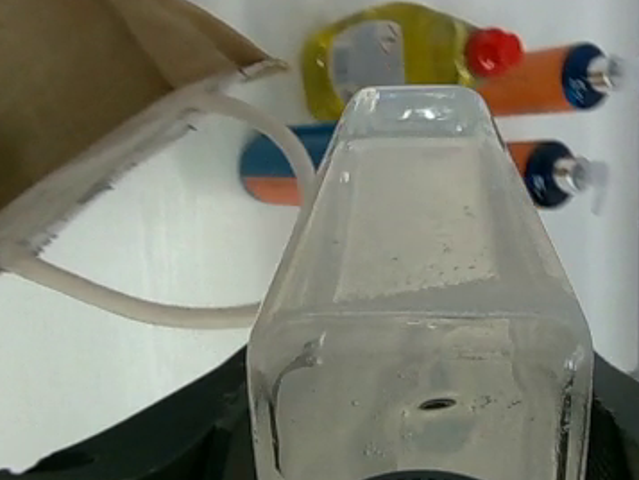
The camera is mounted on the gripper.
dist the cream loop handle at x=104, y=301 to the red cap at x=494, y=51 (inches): 12
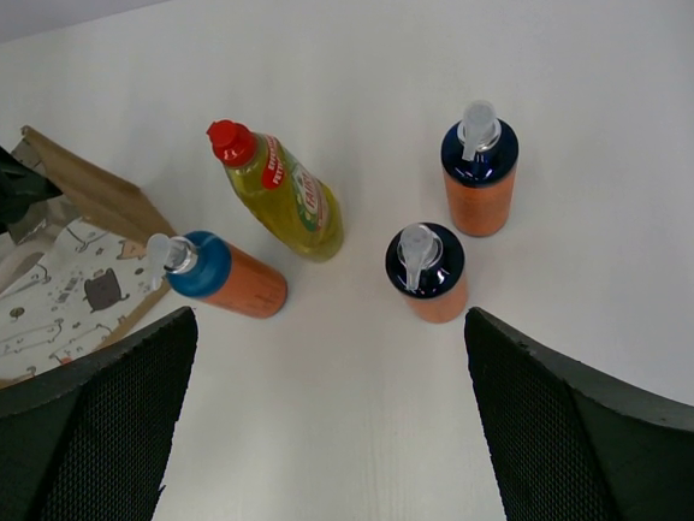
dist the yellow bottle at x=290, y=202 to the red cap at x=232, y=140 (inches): 3
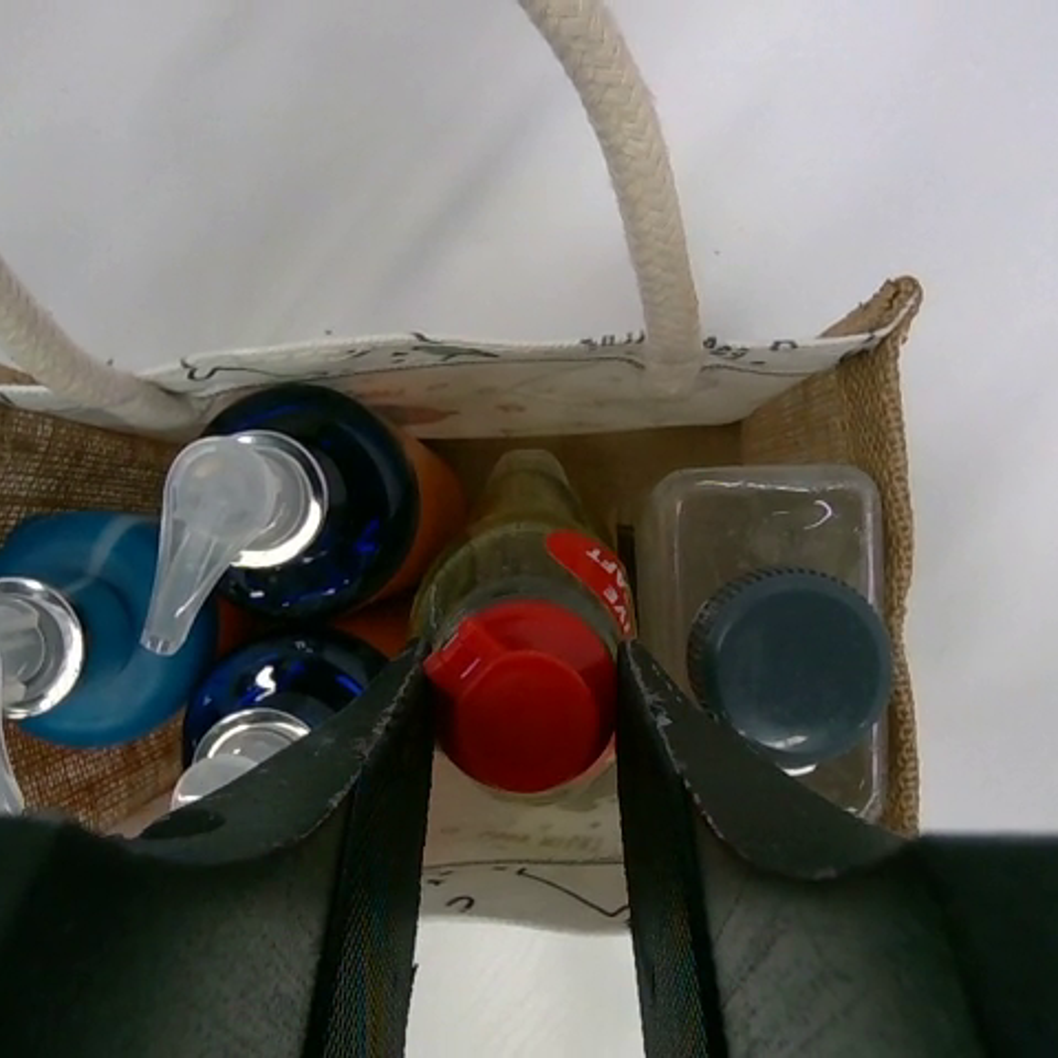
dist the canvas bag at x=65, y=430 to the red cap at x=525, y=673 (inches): 7
